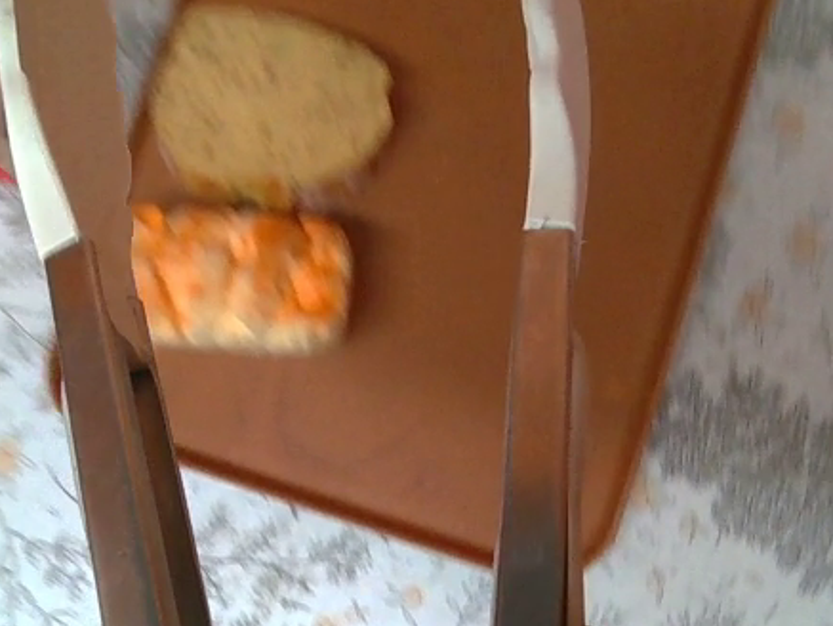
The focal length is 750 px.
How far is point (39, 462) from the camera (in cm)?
35.6
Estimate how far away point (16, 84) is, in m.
0.101
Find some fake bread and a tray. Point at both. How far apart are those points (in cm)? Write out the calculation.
Fake bread: pixel (273, 111), depth ≈ 33.3 cm
Tray: pixel (378, 432), depth ≈ 33.5 cm
Gap in the image plane ≈ 15.1 cm
Depth gap = 33.5 − 33.3 = 0.2 cm
Total distance = √(gap in the image plane² + depth gap²) = √(15.1² + 0.2²) = 15.1 cm
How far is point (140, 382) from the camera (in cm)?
9.8
